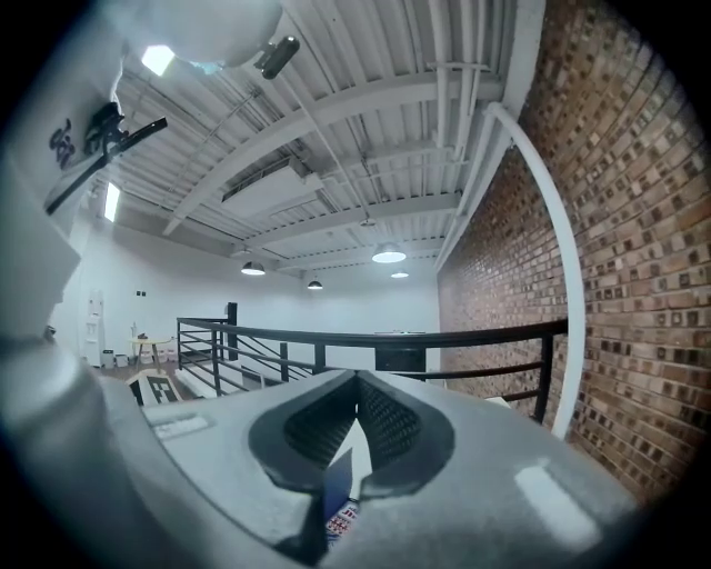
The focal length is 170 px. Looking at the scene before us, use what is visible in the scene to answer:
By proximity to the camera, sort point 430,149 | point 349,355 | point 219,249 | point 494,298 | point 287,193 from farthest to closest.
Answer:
point 349,355
point 219,249
point 287,193
point 494,298
point 430,149

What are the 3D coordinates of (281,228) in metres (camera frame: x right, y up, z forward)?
(-1.702, 1.287, 3.448)

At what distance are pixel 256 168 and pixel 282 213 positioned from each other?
1.222 metres

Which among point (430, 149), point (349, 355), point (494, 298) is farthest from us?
point (349, 355)

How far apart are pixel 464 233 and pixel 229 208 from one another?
381.3cm

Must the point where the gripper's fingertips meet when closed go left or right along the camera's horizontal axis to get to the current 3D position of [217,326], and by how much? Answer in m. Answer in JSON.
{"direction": "left", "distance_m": 1.437}

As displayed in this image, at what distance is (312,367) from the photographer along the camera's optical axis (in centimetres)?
105.7

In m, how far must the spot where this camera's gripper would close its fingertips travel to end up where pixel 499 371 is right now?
1.072

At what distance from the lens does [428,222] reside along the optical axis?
3.504m

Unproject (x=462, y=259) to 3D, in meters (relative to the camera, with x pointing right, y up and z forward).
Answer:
(1.934, 0.491, 2.791)

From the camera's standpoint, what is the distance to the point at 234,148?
1409 mm

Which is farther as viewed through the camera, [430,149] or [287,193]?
[287,193]

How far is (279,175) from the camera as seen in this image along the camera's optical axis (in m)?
1.638

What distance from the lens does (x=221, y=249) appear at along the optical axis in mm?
3631

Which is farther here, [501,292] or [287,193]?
[287,193]

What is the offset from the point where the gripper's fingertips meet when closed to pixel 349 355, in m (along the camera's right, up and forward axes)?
(-0.284, -2.293, 5.347)

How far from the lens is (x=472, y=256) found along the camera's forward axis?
2287 mm

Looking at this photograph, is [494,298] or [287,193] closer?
[494,298]

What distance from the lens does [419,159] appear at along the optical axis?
182.0cm

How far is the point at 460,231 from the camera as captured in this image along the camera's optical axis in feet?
8.778

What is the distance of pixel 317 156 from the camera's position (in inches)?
69.22

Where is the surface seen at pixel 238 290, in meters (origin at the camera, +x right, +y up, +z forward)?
(-3.304, -0.127, 4.068)

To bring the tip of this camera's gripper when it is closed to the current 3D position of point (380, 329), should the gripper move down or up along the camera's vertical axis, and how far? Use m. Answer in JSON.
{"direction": "down", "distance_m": 1.365}

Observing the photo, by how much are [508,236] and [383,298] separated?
169.87 inches

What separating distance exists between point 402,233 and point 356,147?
268.7cm

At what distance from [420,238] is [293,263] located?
3924mm

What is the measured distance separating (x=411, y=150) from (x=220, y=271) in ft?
15.742
